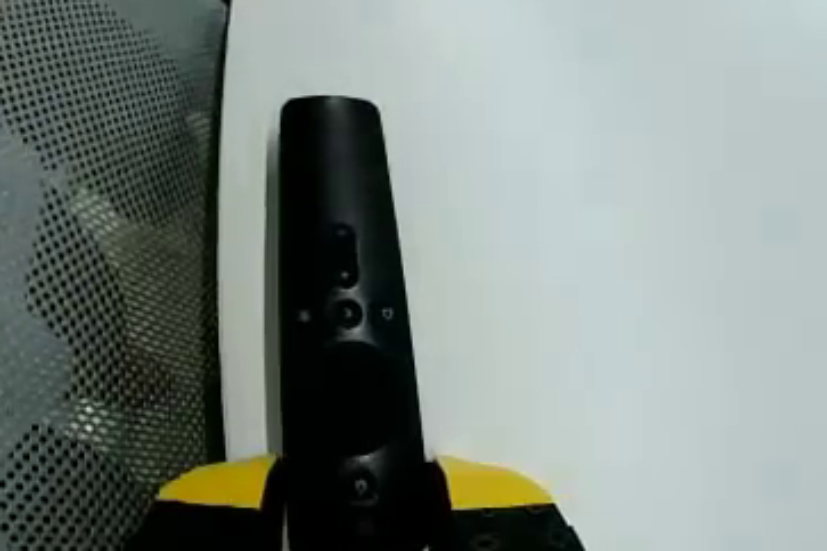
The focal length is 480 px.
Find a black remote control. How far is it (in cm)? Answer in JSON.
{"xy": [356, 477], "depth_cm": 12.2}
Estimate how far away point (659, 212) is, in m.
0.162
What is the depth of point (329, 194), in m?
0.155
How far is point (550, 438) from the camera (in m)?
0.132
